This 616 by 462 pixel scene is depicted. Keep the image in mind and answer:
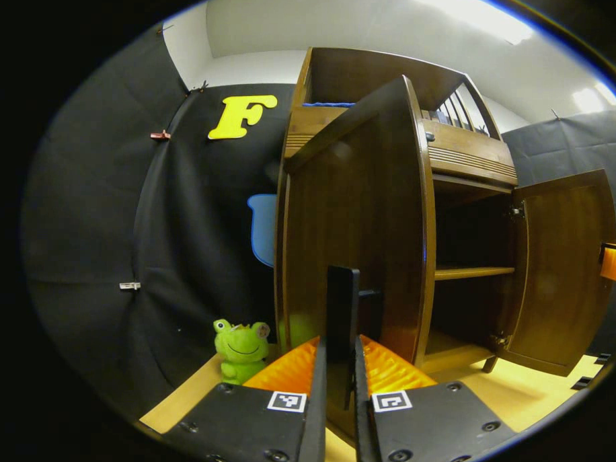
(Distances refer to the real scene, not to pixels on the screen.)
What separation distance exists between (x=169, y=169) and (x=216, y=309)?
0.715m

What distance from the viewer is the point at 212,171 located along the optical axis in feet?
2.701

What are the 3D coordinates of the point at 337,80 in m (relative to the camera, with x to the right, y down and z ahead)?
(0.092, -0.702, 0.673)

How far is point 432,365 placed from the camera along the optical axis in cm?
39.2

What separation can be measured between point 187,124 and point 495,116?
2.729 m

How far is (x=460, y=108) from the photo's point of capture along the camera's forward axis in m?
0.602

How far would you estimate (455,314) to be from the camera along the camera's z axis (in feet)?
1.930

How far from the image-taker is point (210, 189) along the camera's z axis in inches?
32.09

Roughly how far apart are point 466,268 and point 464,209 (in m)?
0.292

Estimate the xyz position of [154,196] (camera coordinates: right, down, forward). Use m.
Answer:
(-0.684, -0.173, 0.764)

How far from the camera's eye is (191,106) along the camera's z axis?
849 millimetres

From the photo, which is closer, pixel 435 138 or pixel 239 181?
pixel 435 138

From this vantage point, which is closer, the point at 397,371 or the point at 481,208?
the point at 397,371

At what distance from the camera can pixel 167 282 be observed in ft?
2.425

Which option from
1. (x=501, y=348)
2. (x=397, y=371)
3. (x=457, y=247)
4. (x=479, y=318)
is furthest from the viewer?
(x=457, y=247)

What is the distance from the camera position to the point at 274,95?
2.993 feet

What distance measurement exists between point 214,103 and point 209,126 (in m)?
0.190

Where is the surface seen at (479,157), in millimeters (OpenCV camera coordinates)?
(394, -206, 359)

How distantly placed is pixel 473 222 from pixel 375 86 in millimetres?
718

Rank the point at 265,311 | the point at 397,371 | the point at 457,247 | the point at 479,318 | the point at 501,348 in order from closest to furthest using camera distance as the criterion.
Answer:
the point at 397,371
the point at 501,348
the point at 479,318
the point at 457,247
the point at 265,311

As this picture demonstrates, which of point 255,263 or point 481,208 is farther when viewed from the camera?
point 255,263

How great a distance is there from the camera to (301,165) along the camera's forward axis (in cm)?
35.1

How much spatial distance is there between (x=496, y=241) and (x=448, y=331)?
0.420 meters
